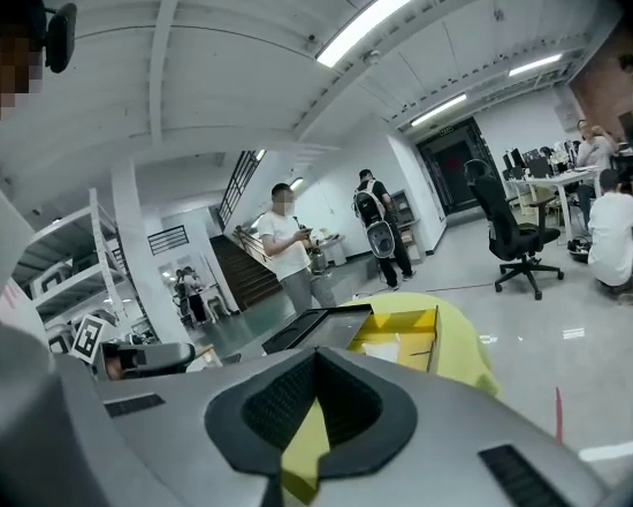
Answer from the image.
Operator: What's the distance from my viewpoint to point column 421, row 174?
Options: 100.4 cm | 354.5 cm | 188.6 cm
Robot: 354.5 cm
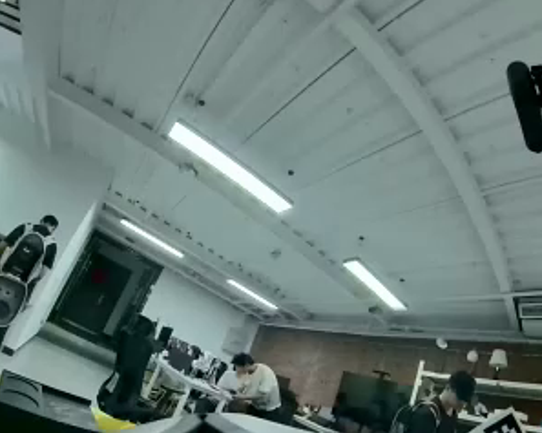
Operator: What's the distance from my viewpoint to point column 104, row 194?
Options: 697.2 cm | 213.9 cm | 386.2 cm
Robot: 386.2 cm
